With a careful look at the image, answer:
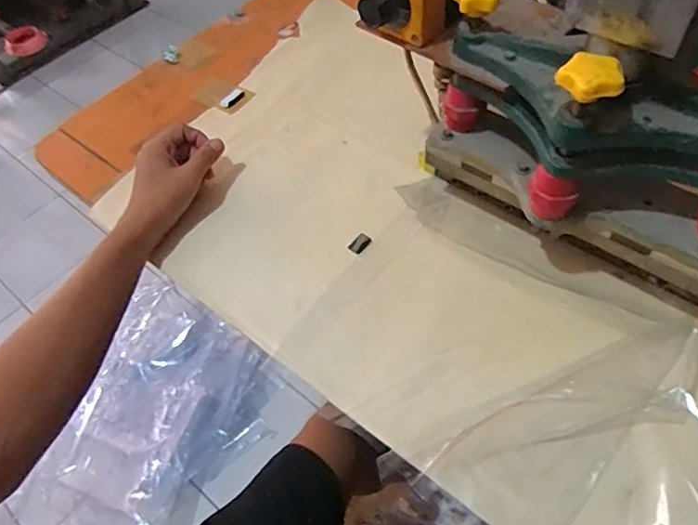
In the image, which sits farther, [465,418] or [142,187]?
[142,187]

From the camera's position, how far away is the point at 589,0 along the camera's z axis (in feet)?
1.000

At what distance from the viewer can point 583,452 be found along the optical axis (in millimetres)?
391

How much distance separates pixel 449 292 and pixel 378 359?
90 mm

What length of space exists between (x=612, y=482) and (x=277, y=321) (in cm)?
29.7

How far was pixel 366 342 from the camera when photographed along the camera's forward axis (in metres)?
0.460

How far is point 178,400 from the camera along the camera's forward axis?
49.69 inches

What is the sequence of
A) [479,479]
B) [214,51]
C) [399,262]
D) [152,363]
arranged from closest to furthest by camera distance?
[479,479], [399,262], [214,51], [152,363]

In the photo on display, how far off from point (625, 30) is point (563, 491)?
1.026 ft

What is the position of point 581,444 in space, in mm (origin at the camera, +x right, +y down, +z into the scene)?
(175, 137, 394)

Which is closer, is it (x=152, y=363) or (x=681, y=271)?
(x=681, y=271)

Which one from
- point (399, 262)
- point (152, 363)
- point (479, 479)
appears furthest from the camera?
point (152, 363)

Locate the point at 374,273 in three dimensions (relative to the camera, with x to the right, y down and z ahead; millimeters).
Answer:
(24, 10, 501)

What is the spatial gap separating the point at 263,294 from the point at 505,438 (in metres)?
0.250

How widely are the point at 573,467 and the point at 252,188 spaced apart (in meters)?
0.417

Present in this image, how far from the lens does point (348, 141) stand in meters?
0.609

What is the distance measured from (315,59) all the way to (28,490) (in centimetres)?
116.2

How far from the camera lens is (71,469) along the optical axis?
3.998 feet

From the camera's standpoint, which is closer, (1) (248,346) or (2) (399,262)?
(2) (399,262)

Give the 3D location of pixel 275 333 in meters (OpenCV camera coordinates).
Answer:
(-0.067, 0.064, 0.481)

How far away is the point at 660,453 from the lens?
15.05 inches

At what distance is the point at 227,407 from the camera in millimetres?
1281

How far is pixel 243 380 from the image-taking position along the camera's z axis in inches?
51.55
